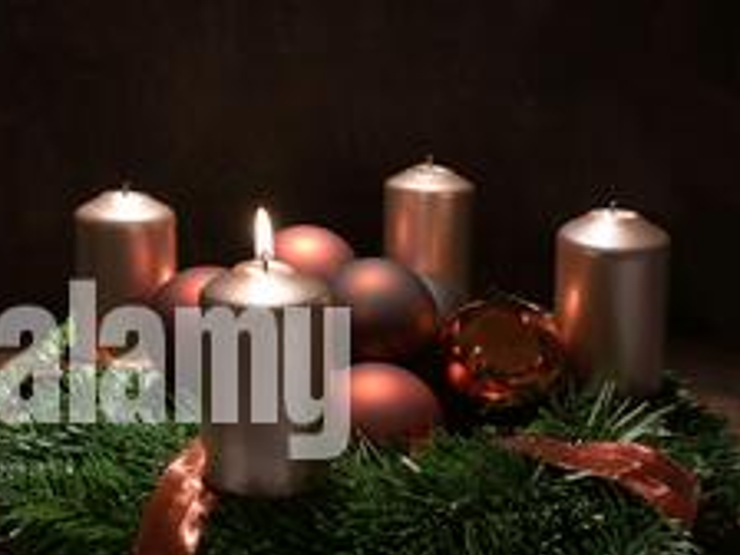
**Question:** Tell me the distance from the viewpoint to the metallic candle near x=272, y=437.
**Answer:** 1.40 m.

**Question:** Tell me if the green evergreen garland is nearer to the camera than 3 m.
**Answer:** Yes.

**Question:** What depth would a depth sensor at the camera report for the red christmas bauble near x=503, y=351?
**Answer:** 1.53 m.

**Question:** What's the range from the camera to the spot at x=450, y=272?
**Answer:** 1.65 m.

**Question:** How much distance separates the camera from the spot at x=702, y=292?
**Answer:** 1.93 m.

**Question:** If you measured straight from the red christmas bauble near x=503, y=351 to the green evergreen garland near x=388, y=543 with a ruler, what would you get?
**Answer:** 0.19 m.

**Question:** Measure the straight-line distance from the metallic candle near x=272, y=437 to the spot at x=702, y=292.
**Answer:** 0.61 m.

